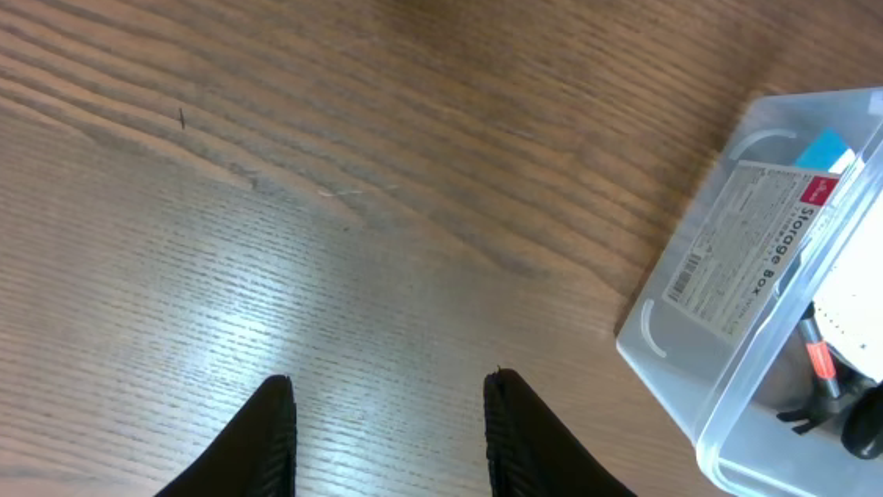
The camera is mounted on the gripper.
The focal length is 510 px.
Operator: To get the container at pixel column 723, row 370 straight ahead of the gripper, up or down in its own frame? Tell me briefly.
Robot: Shift down.
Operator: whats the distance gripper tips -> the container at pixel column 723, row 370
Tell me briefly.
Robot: Around 17.3cm to the container.
